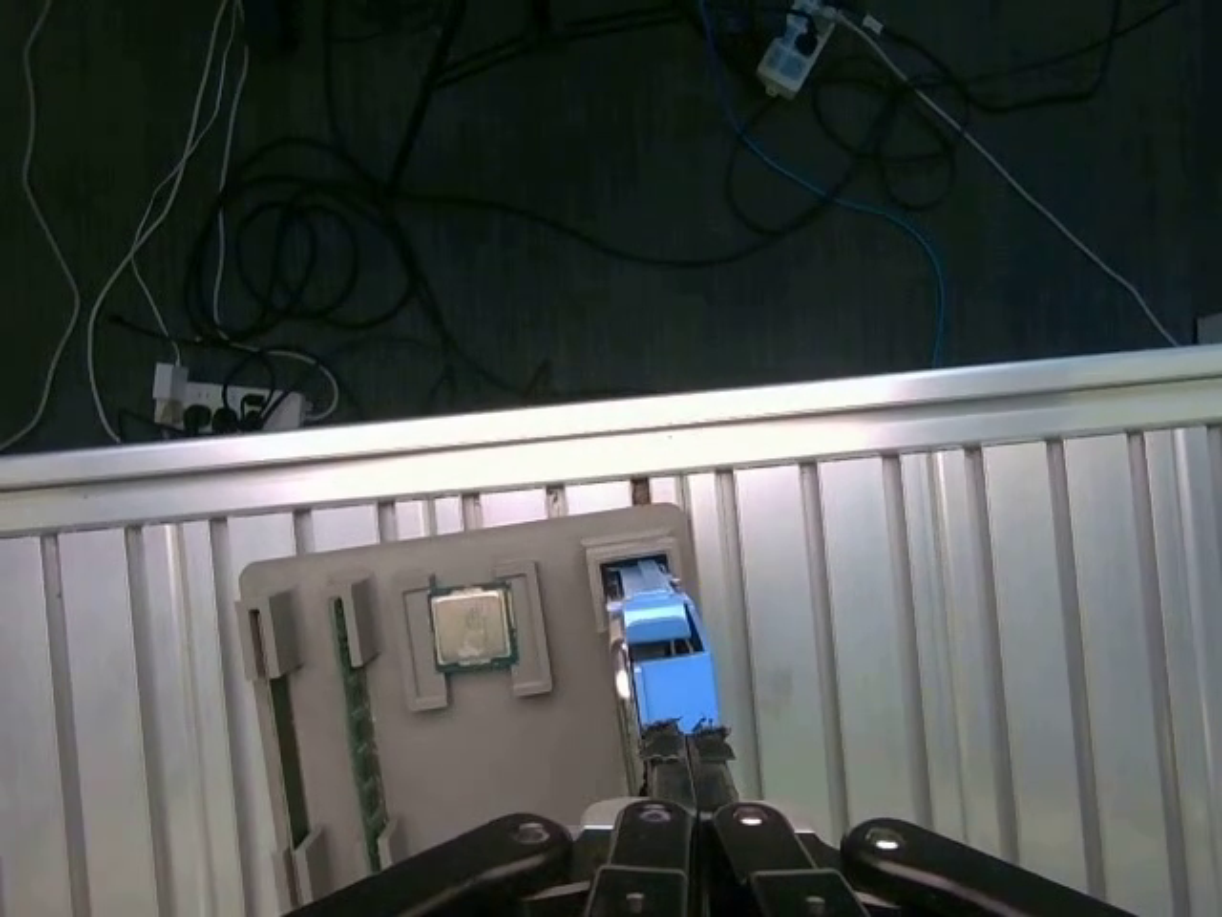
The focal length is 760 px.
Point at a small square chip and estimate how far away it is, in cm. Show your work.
Location: (472, 616)
Opposite edges: (468, 586), (477, 668)
Apparent span = √((477 - 468)² + (668 - 586)²) = 82 px
Real span ≈ 3.7 cm
Distance = focal length · real span / apparent span = 760 · 3.7 / 82 = 34.3 cm
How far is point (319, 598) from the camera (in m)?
0.34
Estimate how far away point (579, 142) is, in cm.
116.3
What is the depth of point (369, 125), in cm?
116.4
